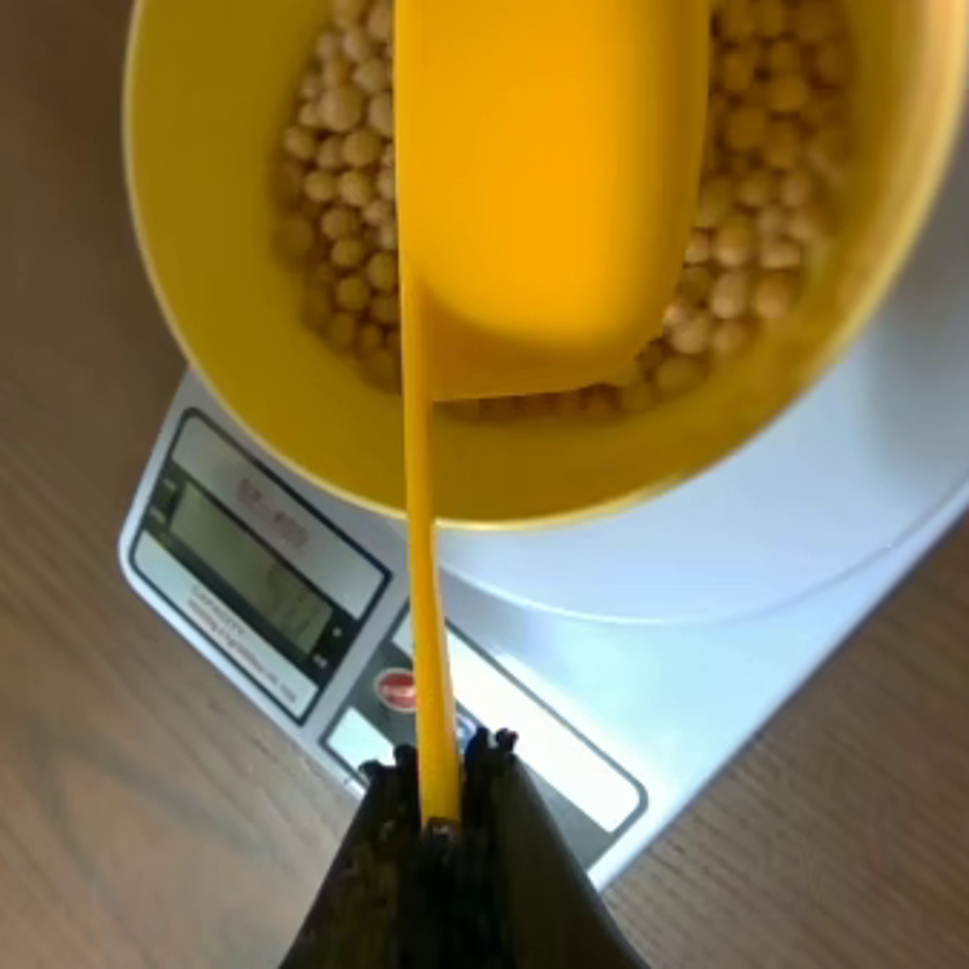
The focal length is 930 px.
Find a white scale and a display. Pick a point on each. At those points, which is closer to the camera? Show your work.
White scale: pixel (646, 623), depth ≈ 17.5 cm
Display: pixel (207, 528), depth ≈ 23.8 cm
Depths: 17.5 < 23.8
Closer to the camera: white scale
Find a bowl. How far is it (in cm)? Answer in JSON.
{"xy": [543, 471], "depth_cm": 13.5}
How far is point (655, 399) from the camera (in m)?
0.14
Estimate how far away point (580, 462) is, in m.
0.13
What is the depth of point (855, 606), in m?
0.17
